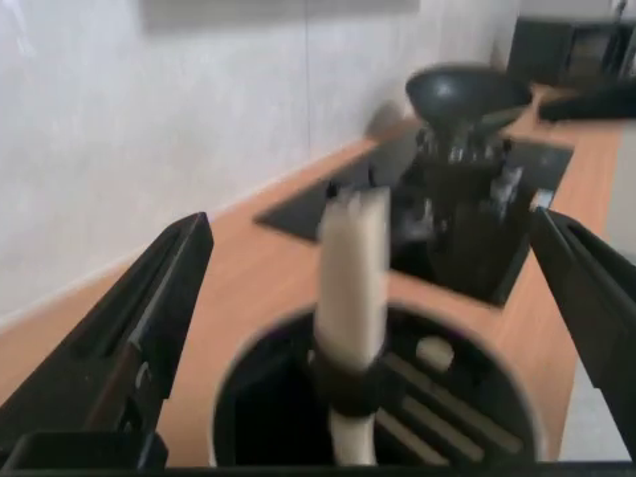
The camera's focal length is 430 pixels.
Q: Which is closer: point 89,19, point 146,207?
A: point 89,19
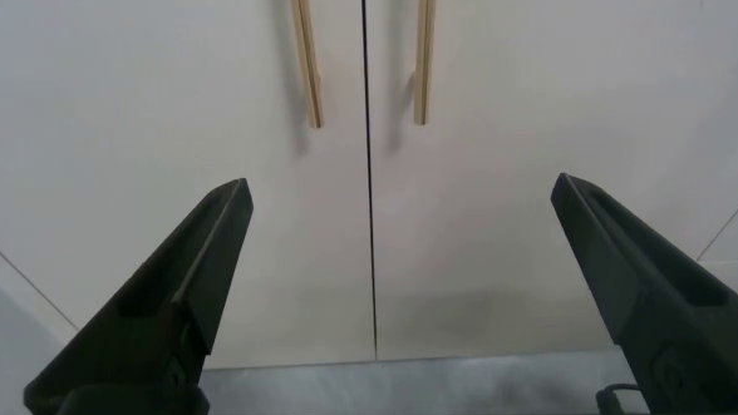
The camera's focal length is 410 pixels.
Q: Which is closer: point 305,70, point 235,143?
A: point 305,70
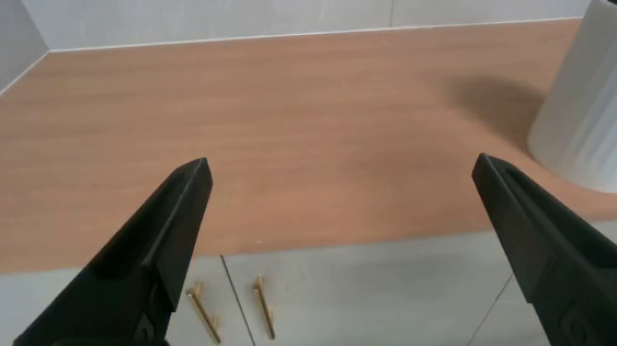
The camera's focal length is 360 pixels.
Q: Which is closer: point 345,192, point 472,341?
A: point 345,192
